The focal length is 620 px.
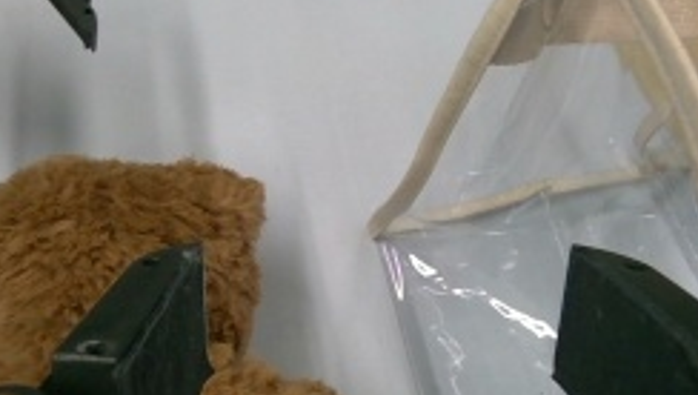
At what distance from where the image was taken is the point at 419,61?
17.57 inches

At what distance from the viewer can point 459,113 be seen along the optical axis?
259mm

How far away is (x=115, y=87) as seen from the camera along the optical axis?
431 mm

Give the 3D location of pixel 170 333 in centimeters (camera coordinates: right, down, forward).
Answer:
(-2.3, 1.8, 8.0)

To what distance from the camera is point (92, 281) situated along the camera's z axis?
0.231 meters

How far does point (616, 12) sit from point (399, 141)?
151 millimetres

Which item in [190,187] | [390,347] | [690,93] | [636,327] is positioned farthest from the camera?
[390,347]

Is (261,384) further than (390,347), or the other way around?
(390,347)

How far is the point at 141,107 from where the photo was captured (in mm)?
423

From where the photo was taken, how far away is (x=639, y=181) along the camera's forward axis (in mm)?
391

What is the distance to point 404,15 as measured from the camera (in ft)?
1.543

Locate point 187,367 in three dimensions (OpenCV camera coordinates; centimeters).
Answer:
(-2.3, 2.4, 8.6)

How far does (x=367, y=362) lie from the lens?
329 millimetres

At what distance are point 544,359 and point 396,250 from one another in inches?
3.95

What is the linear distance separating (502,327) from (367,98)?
7.01 inches

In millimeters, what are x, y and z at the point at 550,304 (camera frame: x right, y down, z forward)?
(112, 60, 346)

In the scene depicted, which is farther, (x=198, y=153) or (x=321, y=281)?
(x=198, y=153)

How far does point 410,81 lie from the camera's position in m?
0.435

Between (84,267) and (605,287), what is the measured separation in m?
0.200

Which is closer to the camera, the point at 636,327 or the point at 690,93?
the point at 636,327

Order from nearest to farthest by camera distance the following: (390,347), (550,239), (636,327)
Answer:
(636,327)
(390,347)
(550,239)

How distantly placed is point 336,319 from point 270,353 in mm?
41

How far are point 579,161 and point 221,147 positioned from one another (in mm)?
228
